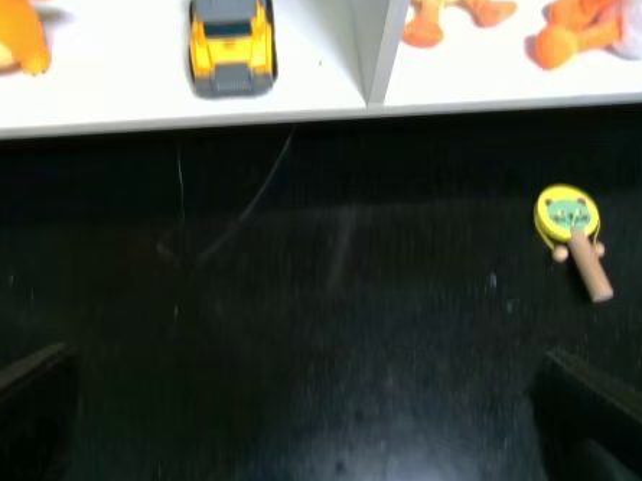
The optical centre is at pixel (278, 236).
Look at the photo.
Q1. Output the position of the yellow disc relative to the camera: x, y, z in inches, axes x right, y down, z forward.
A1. (9.8, -1.0, 15.8)

